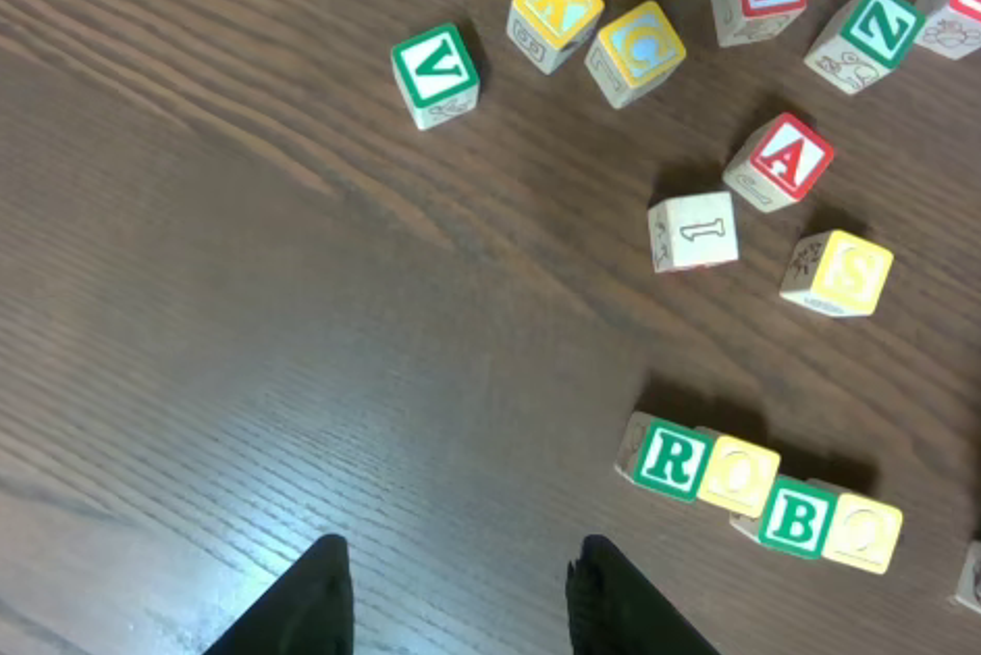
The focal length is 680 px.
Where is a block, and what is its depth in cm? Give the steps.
Location: (873, 30)
Edges: (835, 17), (898, 64)
Size in pixels = sqrt((898 - 835)^2 + (64 - 17)^2) = 79 px
Real size: about 3.5 cm
Depth = focal length * real size / size in pixels = 680 * 3.5 / 79 = 30.1 cm
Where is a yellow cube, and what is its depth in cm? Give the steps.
Location: (840, 265)
Edges: (822, 313), (851, 235)
Size in pixels = sqrt((851 - 822)^2 + (313 - 235)^2) = 83 px
Real size: about 3.6 cm
Depth = focal length * real size / size in pixels = 680 * 3.6 / 83 = 29.5 cm
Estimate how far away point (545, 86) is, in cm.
32.2
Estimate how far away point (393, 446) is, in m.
0.321
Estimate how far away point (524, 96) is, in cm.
32.2
